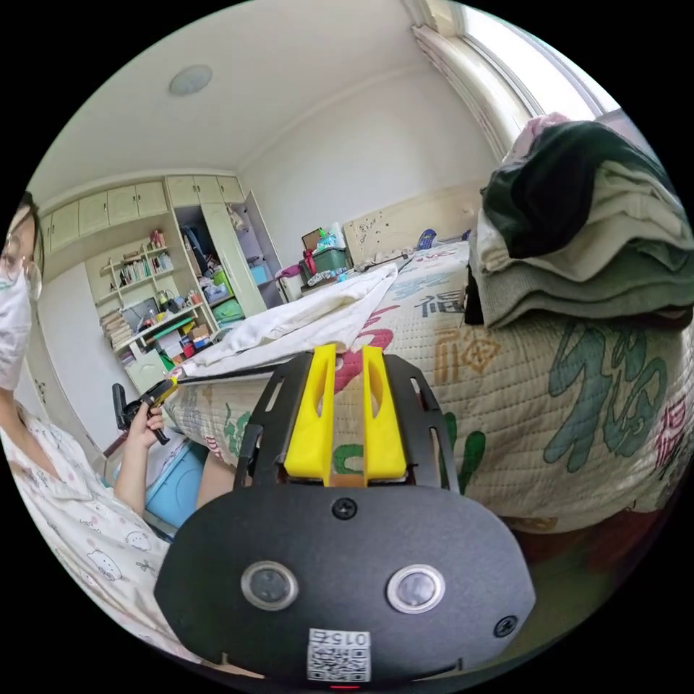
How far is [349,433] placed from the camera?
18.4cm

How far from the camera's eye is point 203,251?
8.271 feet

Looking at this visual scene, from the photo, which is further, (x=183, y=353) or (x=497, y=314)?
(x=183, y=353)

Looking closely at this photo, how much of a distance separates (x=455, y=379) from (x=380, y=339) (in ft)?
0.369

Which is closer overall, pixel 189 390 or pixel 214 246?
pixel 189 390

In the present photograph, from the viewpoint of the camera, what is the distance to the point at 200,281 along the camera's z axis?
2462 mm

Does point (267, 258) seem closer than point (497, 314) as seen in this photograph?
No

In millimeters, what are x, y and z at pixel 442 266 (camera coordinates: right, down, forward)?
(293, -264, 556)

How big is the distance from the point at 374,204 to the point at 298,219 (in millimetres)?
1264

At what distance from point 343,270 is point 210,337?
6.412 ft

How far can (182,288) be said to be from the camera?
2.445m

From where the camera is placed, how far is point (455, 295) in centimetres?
29.6

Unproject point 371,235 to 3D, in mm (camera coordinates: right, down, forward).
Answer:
(328, -1594, 2514)

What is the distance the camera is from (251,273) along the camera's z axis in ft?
10.220

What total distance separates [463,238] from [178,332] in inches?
154.45

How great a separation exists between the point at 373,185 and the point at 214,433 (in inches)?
121.42

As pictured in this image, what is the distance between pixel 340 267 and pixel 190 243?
93.05 inches

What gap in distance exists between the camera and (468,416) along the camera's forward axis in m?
0.150

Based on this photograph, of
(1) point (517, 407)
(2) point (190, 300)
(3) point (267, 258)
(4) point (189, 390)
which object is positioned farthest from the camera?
(3) point (267, 258)

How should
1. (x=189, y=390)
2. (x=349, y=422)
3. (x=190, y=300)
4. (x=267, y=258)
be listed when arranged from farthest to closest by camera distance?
(x=267, y=258)
(x=190, y=300)
(x=189, y=390)
(x=349, y=422)

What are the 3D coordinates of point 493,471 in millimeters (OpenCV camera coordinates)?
(125, 102, 130)

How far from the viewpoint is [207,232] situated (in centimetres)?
251.1

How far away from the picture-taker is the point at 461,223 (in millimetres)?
1972
